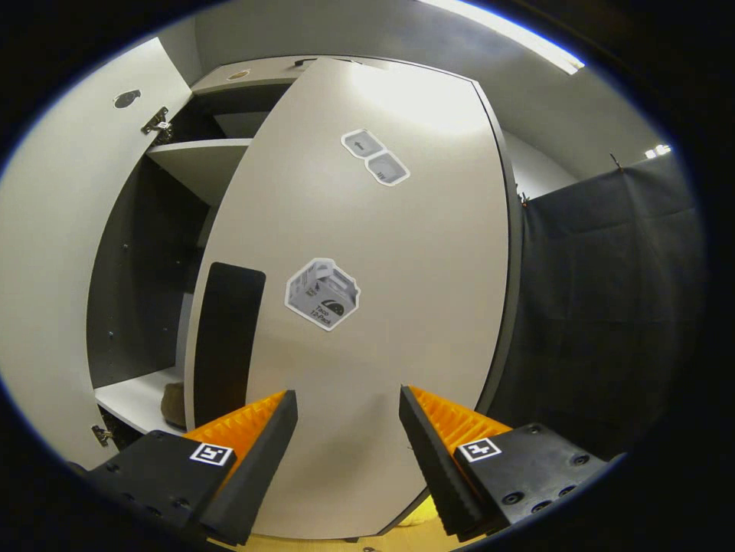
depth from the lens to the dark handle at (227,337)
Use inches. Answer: 5.5 in or so.
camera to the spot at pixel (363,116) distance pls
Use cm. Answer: About 19.8 cm.
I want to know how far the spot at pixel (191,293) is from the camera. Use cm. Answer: 42.7 cm, roughly.
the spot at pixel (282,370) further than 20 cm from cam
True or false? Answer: false
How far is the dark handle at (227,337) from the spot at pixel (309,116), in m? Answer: Approximately 0.233 m.
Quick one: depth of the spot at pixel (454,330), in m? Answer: The camera is 0.186 m from the spot at pixel (454,330).
